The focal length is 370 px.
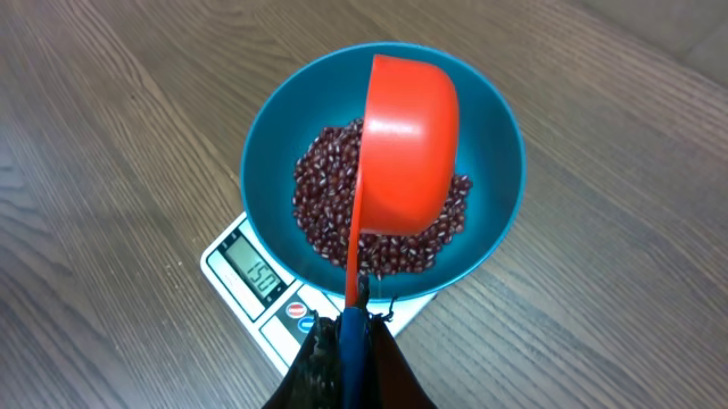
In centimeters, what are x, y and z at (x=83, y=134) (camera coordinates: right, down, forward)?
(-28.4, -7.0, 37.4)

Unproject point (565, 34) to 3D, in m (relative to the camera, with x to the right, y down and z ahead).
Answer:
(0.201, -0.165, 0.358)

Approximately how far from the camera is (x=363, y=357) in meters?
0.075

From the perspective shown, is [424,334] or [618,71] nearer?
[424,334]

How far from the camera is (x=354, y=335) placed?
0.078 meters

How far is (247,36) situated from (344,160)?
0.225 metres

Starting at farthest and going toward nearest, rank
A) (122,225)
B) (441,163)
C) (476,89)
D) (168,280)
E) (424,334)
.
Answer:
(122,225)
(168,280)
(424,334)
(476,89)
(441,163)

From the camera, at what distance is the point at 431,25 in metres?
0.379

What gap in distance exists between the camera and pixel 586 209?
0.980 feet

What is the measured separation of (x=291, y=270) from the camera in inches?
7.88

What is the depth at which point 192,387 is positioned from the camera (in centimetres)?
28.2

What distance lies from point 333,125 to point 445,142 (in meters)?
0.172

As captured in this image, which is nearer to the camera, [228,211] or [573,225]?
[573,225]

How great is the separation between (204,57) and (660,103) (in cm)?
44.4

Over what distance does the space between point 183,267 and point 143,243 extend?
4.7cm

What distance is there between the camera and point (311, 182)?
26.8 cm

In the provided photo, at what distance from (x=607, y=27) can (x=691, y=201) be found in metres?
0.183

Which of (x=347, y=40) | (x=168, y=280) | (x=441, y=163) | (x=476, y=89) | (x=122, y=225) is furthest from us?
(x=347, y=40)

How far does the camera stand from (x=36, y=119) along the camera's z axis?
38.6cm

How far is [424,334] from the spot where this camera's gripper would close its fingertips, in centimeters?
20.1

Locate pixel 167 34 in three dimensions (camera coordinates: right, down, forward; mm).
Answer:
(-216, -188, 409)

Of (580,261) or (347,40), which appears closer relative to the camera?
(580,261)

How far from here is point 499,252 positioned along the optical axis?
294 mm

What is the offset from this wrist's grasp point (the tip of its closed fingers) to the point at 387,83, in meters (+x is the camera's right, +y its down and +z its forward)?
(0.009, -0.076, 0.033)

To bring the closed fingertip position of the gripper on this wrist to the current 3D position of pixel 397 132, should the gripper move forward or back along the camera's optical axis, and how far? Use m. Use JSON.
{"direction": "forward", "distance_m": 0.031}

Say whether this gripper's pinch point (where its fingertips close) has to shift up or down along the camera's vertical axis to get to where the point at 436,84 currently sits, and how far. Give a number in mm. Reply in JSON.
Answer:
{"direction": "up", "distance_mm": 77}

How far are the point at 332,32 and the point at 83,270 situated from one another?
32.9 centimetres
